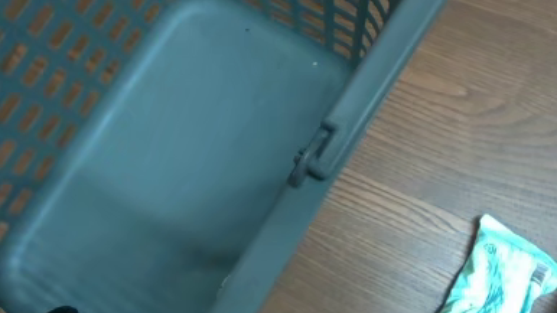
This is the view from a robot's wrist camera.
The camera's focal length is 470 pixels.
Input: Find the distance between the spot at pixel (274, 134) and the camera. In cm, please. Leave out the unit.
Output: 45.9
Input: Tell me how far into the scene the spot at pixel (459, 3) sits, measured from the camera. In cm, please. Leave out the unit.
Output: 47.6
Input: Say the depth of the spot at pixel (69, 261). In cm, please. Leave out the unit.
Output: 46.6
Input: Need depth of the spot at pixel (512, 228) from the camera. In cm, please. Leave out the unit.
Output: 41.7
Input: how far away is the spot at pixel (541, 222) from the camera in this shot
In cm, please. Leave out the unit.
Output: 41.3
